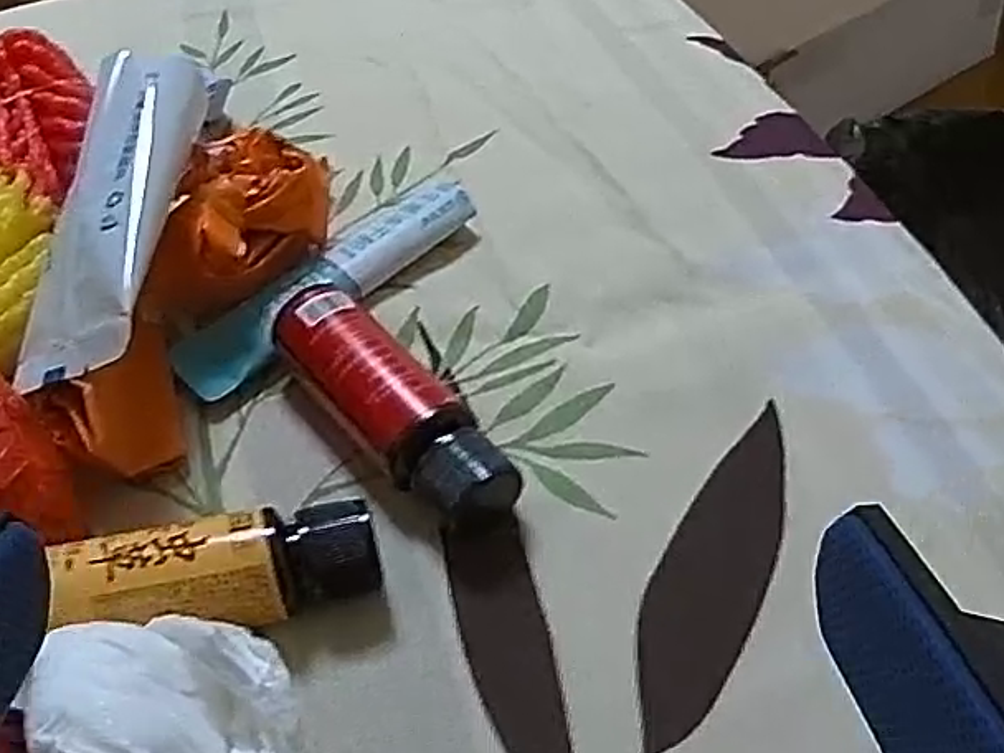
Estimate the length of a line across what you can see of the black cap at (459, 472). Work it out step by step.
Physical span ≈ 2.1 cm
Edge pixels: (431, 441), (499, 516)
Span in pixels = √((499 − 431)² + (516 − 441)²) = 101 px
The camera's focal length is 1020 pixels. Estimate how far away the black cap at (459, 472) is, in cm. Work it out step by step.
Distance from the camera = focal length × physical span ÷ span in pixels = 1020 × 2.1 ÷ 101 = 21.2 cm
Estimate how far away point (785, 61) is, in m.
1.124
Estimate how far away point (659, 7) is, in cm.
39.6
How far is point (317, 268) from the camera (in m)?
0.264
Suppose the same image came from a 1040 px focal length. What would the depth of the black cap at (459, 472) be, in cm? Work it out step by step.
Distance from the camera = focal length × physical span ÷ span in pixels = 1040 × 2.1 ÷ 101 = 21.6 cm
